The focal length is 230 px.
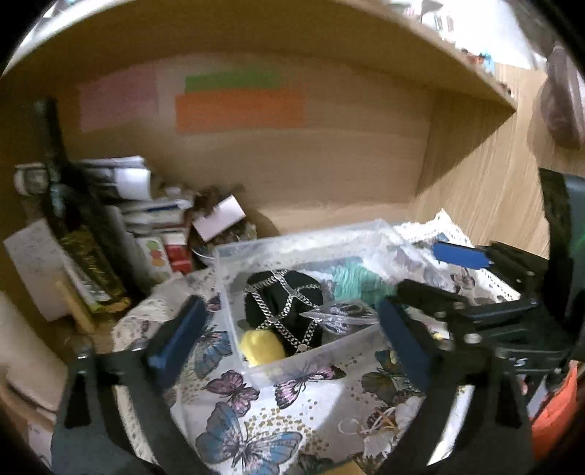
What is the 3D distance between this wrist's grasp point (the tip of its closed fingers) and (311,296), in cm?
12.8

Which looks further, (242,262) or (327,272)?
(327,272)

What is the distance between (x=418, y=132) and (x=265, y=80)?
35.1cm

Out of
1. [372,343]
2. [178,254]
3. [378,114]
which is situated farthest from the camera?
[378,114]

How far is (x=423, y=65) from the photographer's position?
196mm

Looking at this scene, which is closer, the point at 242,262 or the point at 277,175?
the point at 242,262

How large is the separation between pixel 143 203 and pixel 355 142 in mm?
367

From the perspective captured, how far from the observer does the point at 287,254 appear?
1.178 feet

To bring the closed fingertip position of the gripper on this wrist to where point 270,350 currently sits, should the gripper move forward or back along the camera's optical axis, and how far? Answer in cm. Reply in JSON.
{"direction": "forward", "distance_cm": 5.1}

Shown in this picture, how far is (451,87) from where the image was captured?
0.852 feet

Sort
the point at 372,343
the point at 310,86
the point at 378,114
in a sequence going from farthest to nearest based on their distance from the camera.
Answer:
the point at 378,114 → the point at 310,86 → the point at 372,343

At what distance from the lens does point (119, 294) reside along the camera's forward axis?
0.190m

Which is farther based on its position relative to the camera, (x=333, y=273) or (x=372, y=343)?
(x=333, y=273)

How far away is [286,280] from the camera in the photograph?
0.288m

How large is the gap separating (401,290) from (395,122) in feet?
1.283

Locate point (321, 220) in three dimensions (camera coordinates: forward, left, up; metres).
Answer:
(0.464, -0.062, 0.034)

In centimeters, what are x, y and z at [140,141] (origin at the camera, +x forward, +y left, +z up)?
(26.6, 23.4, 14.6)

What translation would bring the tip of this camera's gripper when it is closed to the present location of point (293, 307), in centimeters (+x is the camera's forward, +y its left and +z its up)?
(11.6, -0.2, -4.6)

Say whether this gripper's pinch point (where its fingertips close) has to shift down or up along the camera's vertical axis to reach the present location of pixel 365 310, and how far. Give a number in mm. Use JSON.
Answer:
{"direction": "down", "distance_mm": 40}

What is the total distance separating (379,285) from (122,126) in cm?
44.3

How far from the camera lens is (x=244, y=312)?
270 millimetres

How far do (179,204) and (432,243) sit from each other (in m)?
0.471

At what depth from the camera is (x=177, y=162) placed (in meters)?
0.309

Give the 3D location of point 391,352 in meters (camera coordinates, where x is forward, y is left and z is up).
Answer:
(0.227, -0.121, -0.140)

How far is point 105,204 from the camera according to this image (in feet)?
0.632

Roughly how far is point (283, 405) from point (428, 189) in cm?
52.4

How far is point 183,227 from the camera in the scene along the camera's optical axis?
0.266 metres
